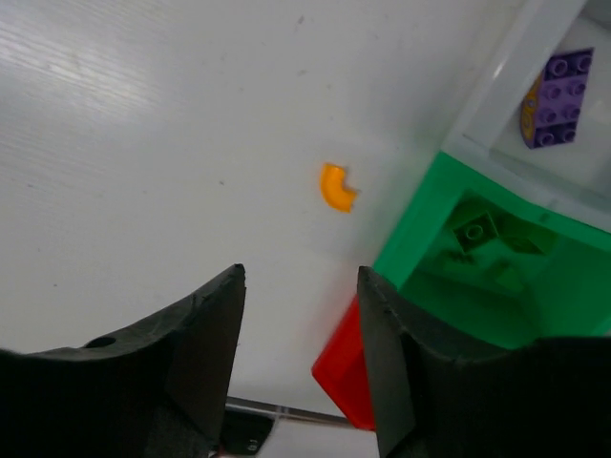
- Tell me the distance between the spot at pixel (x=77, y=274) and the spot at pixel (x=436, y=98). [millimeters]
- approx. 321 millimeters
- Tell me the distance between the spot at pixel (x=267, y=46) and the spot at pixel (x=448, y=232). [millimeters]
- approx. 203 millimeters
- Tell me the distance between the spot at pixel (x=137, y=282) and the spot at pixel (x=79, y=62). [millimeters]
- approx. 179 millimeters
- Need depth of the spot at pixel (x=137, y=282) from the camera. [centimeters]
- approx. 32.6 centimeters
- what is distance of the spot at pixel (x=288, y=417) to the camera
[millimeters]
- approx. 439 millimeters
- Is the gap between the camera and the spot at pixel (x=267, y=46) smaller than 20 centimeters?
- nope
